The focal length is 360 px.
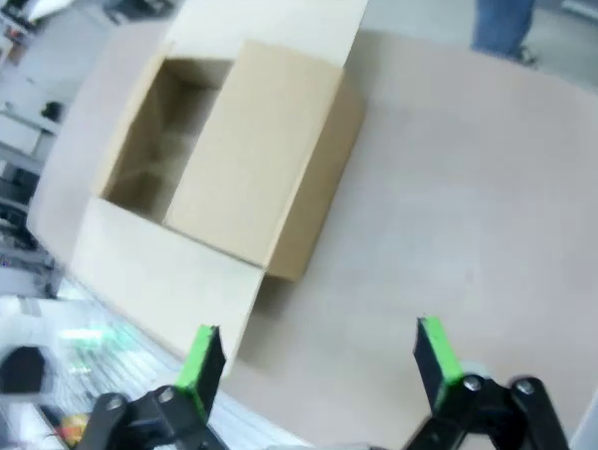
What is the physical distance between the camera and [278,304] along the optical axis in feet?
1.525

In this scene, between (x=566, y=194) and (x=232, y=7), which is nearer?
(x=566, y=194)

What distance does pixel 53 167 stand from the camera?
763 millimetres

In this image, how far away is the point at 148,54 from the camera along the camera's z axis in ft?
2.290

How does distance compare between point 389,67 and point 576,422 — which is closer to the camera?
point 576,422

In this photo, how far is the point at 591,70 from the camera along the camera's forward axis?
3.449 feet

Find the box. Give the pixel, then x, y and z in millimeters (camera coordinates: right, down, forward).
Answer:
(253, 168), at (-47, -59, 374)

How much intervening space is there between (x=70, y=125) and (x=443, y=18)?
1512 mm

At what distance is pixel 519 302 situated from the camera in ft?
1.158

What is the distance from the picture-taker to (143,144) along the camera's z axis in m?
0.578

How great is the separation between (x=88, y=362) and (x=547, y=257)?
937mm

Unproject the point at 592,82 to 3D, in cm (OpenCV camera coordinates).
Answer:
(118.8, -58.3, 104.3)

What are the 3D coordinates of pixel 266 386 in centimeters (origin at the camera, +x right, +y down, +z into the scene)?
(-4.3, 21.3, 44.9)

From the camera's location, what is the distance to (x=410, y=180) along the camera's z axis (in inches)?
17.04

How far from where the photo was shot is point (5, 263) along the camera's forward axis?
1.715m

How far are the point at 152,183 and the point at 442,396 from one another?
0.592 m

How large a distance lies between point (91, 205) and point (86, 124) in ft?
1.147

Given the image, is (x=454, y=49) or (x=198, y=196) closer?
(x=198, y=196)
